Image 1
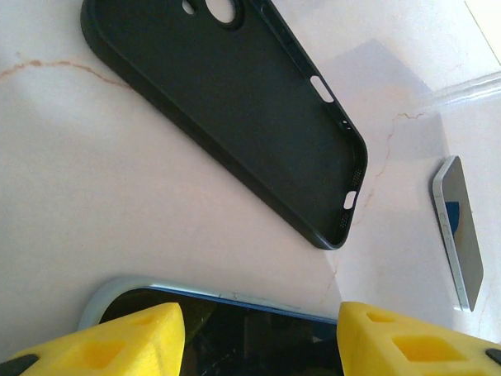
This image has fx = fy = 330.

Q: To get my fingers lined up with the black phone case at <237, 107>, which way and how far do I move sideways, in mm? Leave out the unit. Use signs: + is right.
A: -9
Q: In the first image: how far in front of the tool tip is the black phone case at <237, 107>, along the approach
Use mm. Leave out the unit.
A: 68
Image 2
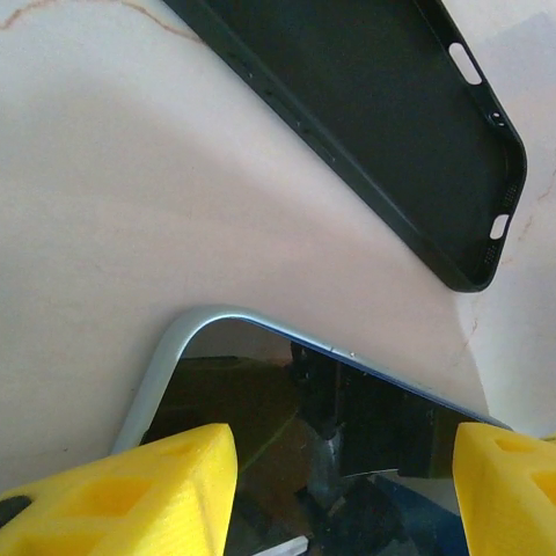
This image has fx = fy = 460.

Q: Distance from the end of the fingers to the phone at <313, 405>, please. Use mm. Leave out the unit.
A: 29
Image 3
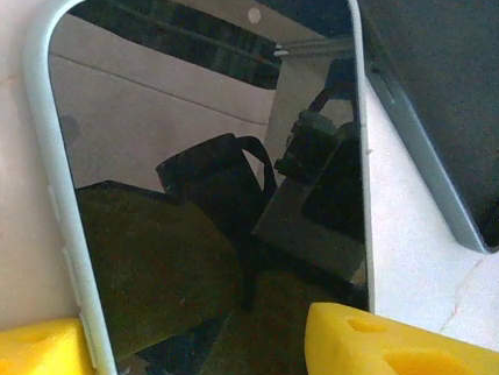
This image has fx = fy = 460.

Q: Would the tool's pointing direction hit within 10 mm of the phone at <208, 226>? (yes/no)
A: No.
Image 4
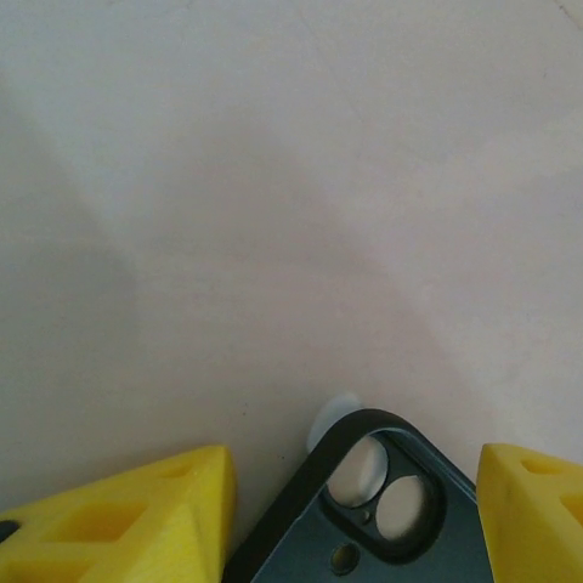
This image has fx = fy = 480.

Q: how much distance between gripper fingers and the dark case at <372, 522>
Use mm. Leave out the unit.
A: 27
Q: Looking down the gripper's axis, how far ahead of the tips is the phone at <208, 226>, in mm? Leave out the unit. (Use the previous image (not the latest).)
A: 6
